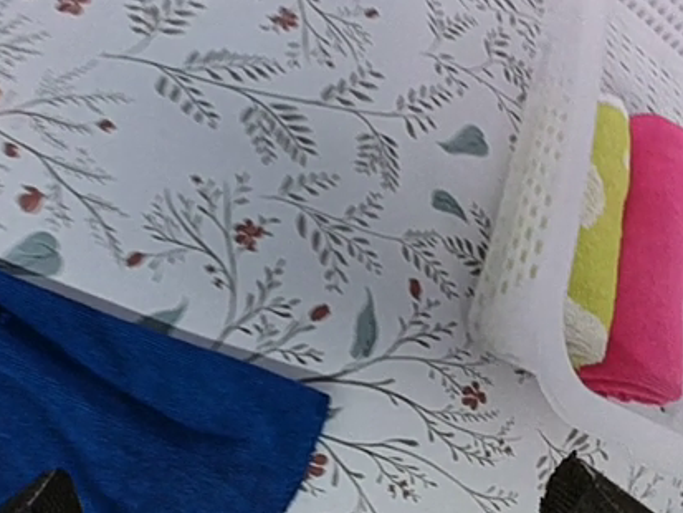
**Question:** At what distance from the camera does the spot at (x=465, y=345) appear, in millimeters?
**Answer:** 278 millimeters

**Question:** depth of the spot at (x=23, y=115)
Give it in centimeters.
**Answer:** 21 centimeters

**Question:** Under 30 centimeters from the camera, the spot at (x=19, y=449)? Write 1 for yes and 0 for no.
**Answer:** 1

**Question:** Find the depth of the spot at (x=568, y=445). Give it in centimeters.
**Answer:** 30 centimeters

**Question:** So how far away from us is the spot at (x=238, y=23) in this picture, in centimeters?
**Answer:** 26 centimeters

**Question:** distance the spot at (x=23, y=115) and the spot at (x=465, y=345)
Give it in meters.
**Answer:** 0.24 meters

